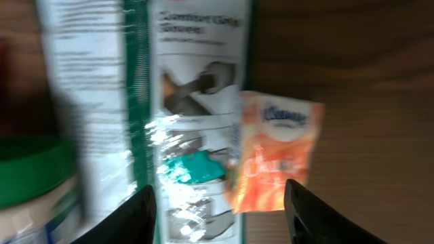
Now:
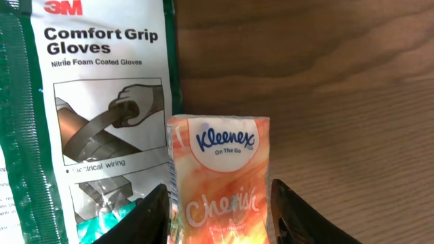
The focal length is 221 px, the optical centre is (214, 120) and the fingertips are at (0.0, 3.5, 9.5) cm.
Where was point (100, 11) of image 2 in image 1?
out of view
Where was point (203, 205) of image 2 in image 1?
[258, 162]
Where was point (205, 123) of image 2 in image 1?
[270, 101]
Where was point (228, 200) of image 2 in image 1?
[277, 163]
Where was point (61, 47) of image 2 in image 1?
[169, 27]
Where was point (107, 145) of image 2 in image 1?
[192, 106]
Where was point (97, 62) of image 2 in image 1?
[192, 40]
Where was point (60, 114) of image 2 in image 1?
[162, 78]
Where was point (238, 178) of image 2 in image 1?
[288, 148]
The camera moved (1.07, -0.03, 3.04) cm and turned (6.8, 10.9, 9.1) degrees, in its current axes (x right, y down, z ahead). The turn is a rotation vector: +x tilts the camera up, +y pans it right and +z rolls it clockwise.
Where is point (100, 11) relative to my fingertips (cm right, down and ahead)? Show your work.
Match in image 1: out of view, so can't triangulate
Depth by eye: about 10.8 cm
Right of the camera = (x - centre x) * depth / focal length = (100 - 214) * 10.8 / 221 = -5.6 cm
Down from the camera = (y - centre y) * depth / focal length = (11 - 120) * 10.8 / 221 = -5.3 cm
Offset = (right, down, depth) - fingertips = (-5.6, -5.3, 10.8) - (0.0, 3.5, 9.5) = (-5.6, -8.8, 1.3) cm
Would closing now pinch that exact spot? no
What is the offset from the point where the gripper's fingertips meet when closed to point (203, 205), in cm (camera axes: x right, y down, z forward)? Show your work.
Match in image 1: (258, 162)
Lens distortion: small
Without the rotation = (258, 162) rotated by (-6.8, -10.9, -9.1) degrees = (224, 184)
Disparity in x = 224 - 203 = 21 px
Pixels from centre = 224 - 214 = 10 px
Depth = (focal length * move right - pixels from centre * move ahead) / disparity = (221 * 1.07 - 10 * 3.04) / 21 = (236.47 - 30.4) / 21 = 206.07 / 21 = 9.8 cm
Right of the camera = (x - centre x) * depth / focal length = (203 - 214) * 9.8 / 221 = -0.5 cm
Down from the camera = (y - centre y) * depth / focal length = (205 - 120) * 9.8 / 221 = 3.8 cm
Offset = (right, down, depth) - fingertips = (-0.5, 3.8, 9.8) - (0.0, 3.5, 9.5) = (-0.5, 0.3, 0.3) cm
Would closing now pinch that exact spot? yes
